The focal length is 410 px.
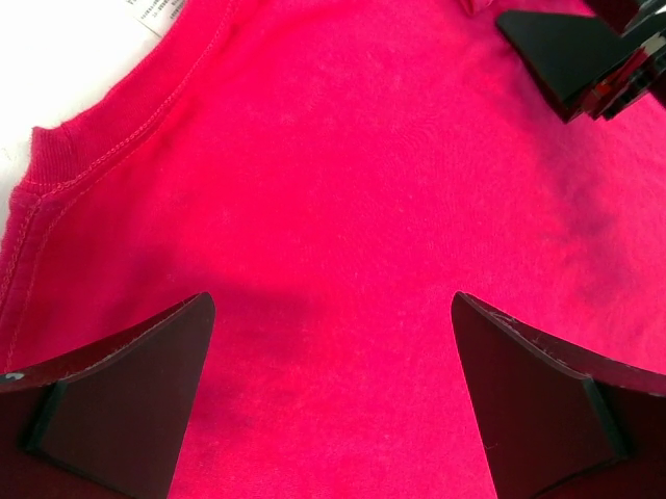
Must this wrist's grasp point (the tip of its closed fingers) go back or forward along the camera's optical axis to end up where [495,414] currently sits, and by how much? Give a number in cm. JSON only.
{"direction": "back", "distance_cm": 3.9}

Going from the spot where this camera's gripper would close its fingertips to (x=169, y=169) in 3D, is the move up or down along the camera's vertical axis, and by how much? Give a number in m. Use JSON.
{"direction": "up", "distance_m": 0.052}

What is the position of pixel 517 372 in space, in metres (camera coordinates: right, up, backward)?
(0.043, -0.028, -0.097)

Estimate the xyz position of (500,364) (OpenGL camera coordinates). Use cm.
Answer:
(4.3, -2.9, -10.7)

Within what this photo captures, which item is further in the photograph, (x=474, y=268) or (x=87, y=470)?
(x=474, y=268)

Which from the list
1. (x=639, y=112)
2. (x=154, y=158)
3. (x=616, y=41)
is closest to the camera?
(x=154, y=158)

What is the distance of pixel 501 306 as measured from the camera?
24.7 centimetres

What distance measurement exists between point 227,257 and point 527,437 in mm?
126

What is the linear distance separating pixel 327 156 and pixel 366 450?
142 millimetres

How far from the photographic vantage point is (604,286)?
301mm

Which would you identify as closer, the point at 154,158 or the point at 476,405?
the point at 476,405

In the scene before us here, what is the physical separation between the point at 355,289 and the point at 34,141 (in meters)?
0.14

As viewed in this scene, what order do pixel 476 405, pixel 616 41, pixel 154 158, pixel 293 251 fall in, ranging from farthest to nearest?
pixel 616 41, pixel 293 251, pixel 154 158, pixel 476 405

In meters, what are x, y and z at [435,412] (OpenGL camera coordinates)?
(0.053, -0.082, -0.214)

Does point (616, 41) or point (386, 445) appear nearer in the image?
point (386, 445)

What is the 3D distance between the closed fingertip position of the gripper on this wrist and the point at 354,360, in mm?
57

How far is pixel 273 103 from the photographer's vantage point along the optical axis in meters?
0.19

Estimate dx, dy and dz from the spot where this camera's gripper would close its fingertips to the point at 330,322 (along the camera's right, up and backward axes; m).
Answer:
(-0.001, -0.014, -0.042)

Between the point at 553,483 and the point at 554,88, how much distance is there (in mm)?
260

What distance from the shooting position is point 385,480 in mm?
195

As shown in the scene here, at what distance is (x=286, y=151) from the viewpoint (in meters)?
0.19

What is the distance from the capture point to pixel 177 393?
0.12 m

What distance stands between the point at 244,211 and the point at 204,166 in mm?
24

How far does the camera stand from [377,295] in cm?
20.5

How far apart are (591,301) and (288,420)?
0.24 metres

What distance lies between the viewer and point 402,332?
0.688 feet

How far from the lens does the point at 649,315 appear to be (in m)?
0.33
